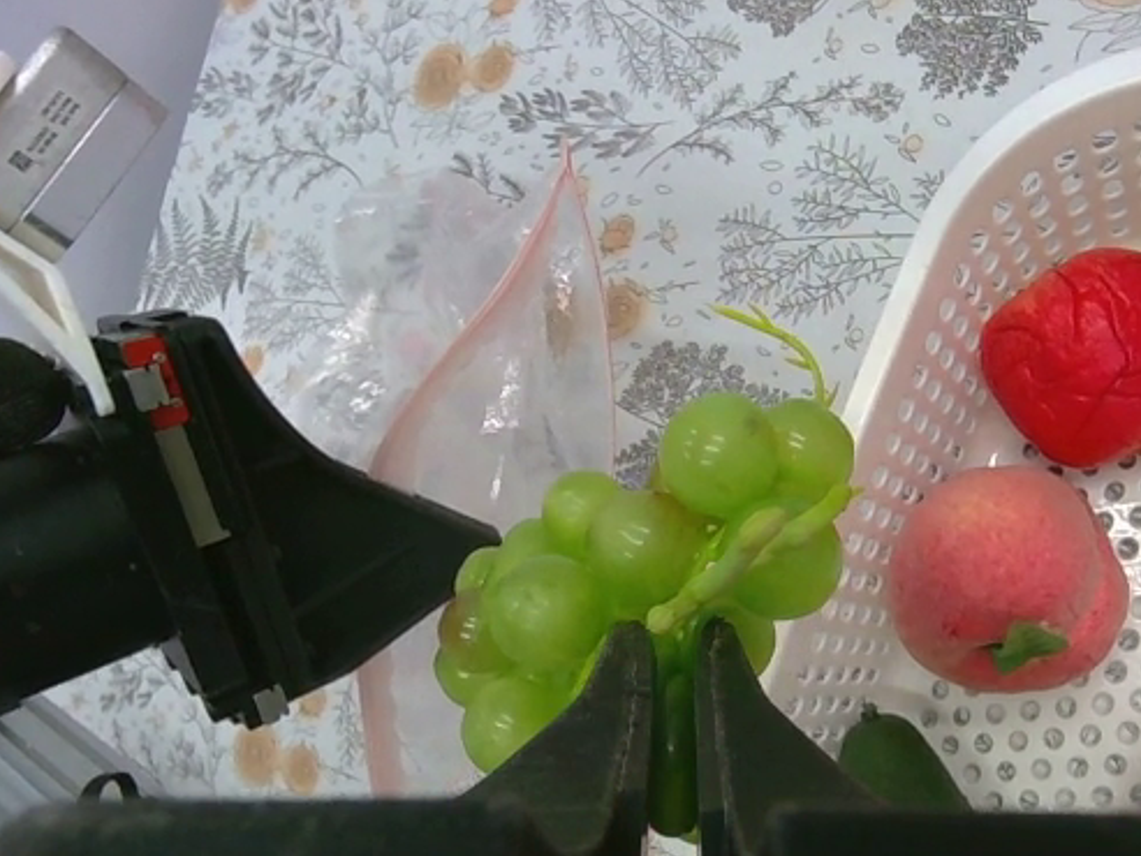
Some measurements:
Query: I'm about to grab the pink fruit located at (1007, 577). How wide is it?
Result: The pink fruit located at (1007, 577) is approximately 72 millimeters in width.
